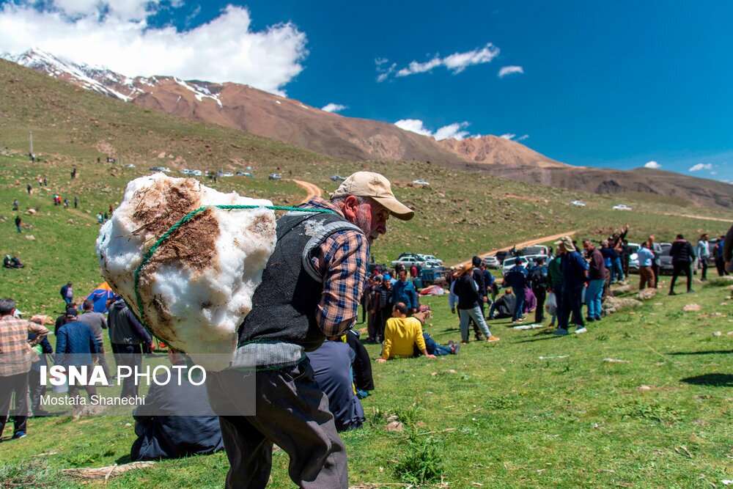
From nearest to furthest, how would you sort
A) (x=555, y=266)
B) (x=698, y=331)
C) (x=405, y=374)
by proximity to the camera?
(x=405, y=374), (x=698, y=331), (x=555, y=266)

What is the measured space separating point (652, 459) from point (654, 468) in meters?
0.16

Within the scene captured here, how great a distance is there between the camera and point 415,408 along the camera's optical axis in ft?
17.4

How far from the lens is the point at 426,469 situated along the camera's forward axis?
358 centimetres

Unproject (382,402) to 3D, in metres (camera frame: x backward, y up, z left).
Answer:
(-5.97, -1.97, -0.20)

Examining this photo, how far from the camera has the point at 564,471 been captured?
3.42m

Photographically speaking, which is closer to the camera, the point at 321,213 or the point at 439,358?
the point at 321,213

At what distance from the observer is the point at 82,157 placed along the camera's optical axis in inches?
2331

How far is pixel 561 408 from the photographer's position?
4.88 meters

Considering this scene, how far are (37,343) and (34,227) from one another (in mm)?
26326

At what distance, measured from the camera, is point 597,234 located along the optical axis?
4841 cm

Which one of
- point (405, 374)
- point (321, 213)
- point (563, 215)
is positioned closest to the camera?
point (321, 213)

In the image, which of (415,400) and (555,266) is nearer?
(415,400)

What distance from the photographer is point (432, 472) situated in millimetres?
3568

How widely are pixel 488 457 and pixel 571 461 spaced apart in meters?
0.61

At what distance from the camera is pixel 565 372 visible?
6547 mm

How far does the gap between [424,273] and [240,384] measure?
26.0 meters

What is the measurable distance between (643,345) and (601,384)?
3.17 metres

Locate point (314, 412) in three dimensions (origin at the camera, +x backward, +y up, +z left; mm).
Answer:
(-2268, -791, 244)

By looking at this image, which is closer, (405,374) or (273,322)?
(273,322)

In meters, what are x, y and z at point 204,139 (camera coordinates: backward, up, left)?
(-79.25, 17.26, 26.62)

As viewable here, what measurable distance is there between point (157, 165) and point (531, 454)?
232 feet

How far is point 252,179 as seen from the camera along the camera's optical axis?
5809 centimetres
